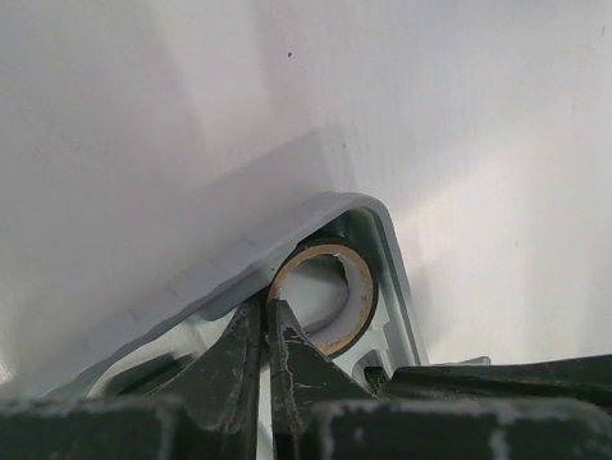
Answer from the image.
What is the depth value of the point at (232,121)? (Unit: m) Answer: 0.144 metres.
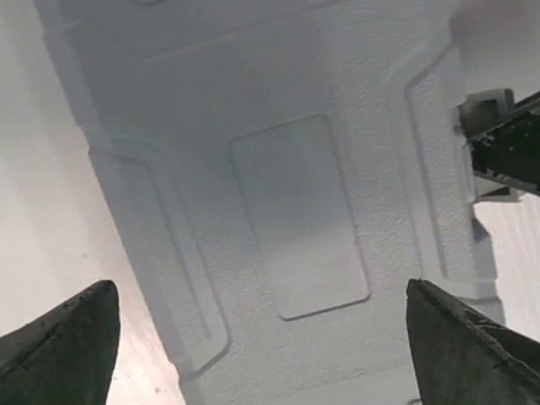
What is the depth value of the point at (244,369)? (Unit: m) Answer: 0.193 metres.
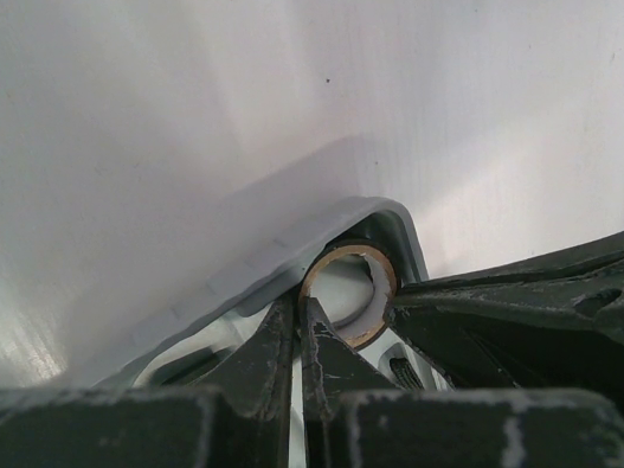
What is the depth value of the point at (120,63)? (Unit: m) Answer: 0.119 metres.
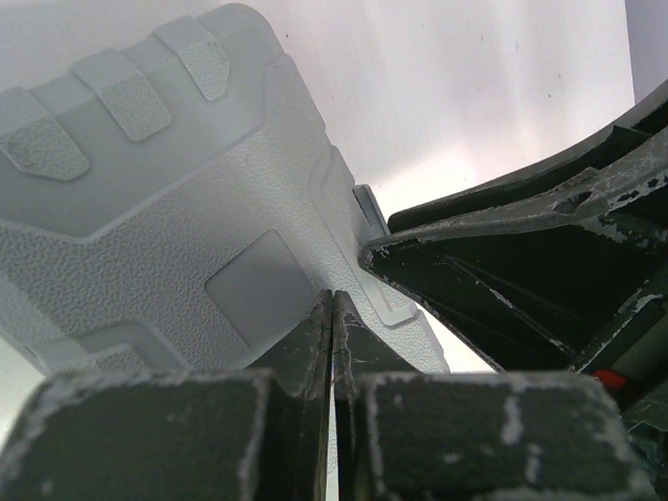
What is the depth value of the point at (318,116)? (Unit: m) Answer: 0.154 metres.
